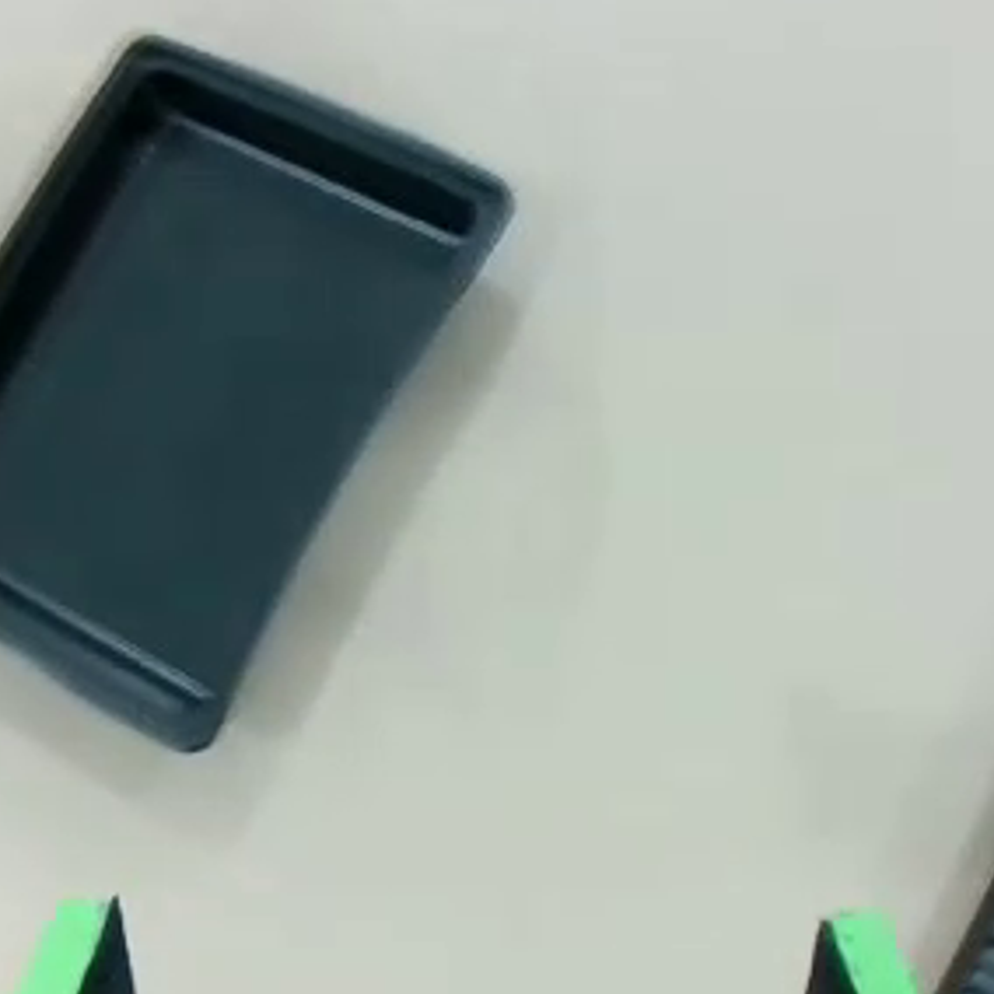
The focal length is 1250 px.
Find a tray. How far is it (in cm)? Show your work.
Location: (232, 260)
Edges: (17, 647), (324, 105)
Span in the image = sqrt((324 - 17)**2 + (647 - 105)**2) = 623 px
True span ~ 18.8 cm
Depth = focal length * true span / span in the image = 1250 * 18.8 / 623 = 37.7 cm
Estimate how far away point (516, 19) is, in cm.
39.7
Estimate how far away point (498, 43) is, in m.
0.396
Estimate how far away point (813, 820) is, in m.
0.356
